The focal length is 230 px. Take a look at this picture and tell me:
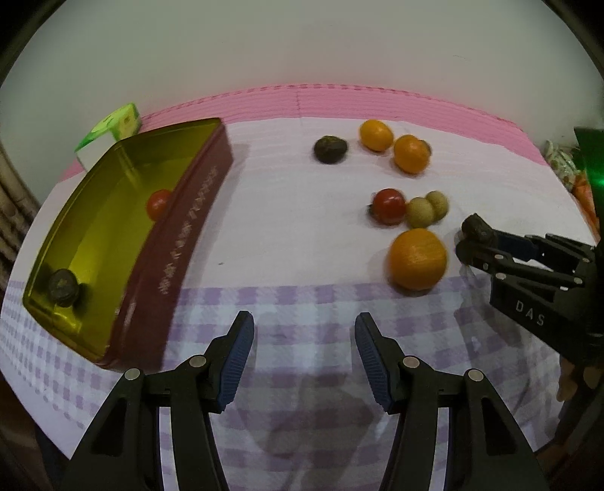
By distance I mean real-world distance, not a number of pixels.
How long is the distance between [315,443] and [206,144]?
227 mm

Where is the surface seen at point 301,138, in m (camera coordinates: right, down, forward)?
(-0.002, -0.137, 0.248)

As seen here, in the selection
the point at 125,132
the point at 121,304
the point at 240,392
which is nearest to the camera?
the point at 121,304

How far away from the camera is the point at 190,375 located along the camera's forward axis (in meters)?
0.07

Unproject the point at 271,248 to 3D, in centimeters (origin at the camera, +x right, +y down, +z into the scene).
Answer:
(-2.3, -0.5, 16.8)

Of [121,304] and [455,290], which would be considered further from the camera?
[455,290]

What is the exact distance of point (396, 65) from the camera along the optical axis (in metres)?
0.31

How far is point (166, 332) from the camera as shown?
131mm

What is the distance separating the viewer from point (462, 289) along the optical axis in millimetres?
144

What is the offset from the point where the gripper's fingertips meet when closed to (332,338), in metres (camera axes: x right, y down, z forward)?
(0.018, 0.015, 0.002)

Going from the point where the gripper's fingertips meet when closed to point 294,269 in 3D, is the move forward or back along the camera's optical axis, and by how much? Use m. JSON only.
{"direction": "forward", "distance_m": 0.027}

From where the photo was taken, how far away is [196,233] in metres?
0.17

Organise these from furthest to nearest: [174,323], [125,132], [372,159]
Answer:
[125,132] → [372,159] → [174,323]

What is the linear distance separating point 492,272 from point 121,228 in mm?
322

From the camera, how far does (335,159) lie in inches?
8.46

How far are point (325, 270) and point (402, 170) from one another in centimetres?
14.5

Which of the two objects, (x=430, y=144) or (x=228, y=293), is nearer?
(x=228, y=293)

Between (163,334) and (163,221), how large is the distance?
0.07m

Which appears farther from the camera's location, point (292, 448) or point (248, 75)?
point (248, 75)

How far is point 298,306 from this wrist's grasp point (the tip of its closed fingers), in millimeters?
14

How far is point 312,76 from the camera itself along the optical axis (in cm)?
34.6

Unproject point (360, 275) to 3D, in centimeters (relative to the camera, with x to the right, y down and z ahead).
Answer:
(3.9, 1.3, 15.4)

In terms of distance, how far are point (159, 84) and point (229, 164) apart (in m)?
0.35

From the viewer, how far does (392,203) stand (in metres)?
0.16

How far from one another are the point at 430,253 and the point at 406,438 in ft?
0.37

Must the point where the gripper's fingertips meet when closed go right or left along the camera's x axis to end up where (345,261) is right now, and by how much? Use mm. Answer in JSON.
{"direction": "right", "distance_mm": 29}

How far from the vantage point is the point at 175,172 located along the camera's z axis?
22.5 centimetres
